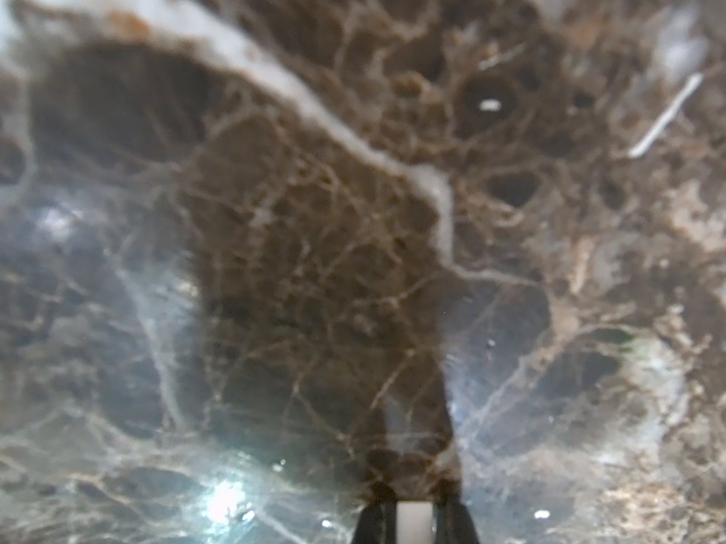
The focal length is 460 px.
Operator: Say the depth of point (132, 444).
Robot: approx. 8.3 cm
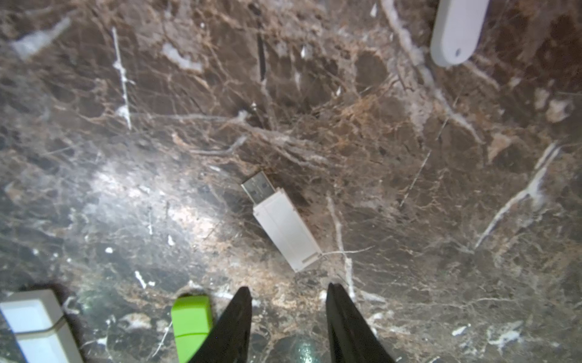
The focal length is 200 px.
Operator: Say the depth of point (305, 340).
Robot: approx. 13.4 cm
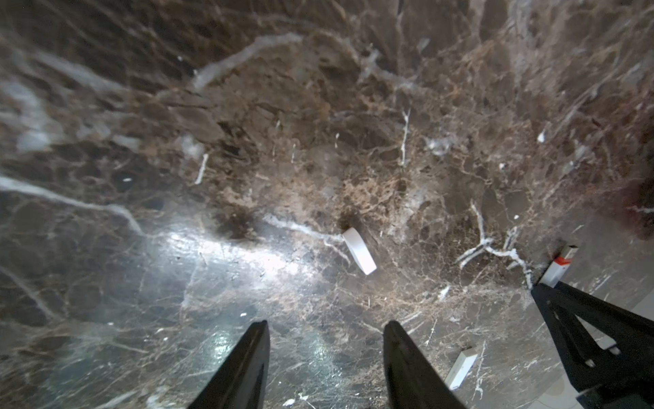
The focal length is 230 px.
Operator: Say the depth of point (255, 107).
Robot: approx. 8.8 cm
